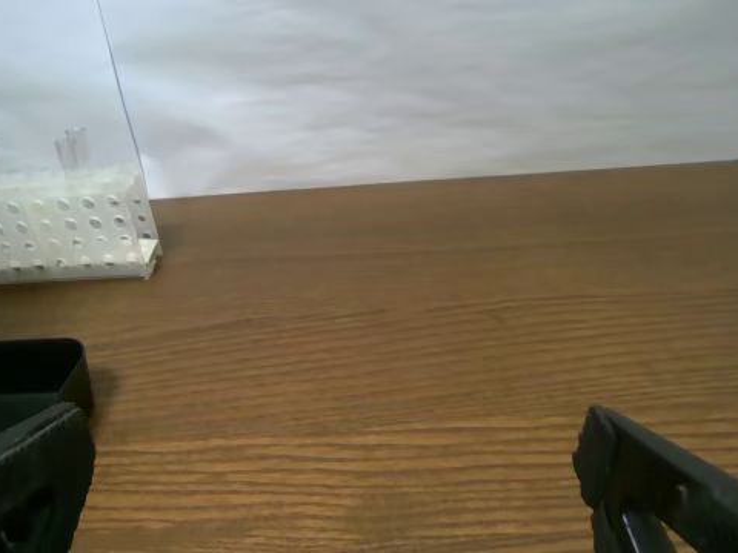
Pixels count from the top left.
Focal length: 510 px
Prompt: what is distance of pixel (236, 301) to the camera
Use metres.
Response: 0.431 metres

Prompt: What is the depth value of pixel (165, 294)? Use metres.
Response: 0.441 metres

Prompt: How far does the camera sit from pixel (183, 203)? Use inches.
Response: 23.9 inches

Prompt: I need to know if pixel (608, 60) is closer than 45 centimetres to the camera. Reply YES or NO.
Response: NO

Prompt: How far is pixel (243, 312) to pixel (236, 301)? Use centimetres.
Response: 1.8 centimetres

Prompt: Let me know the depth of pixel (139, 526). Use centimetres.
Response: 25.9 centimetres

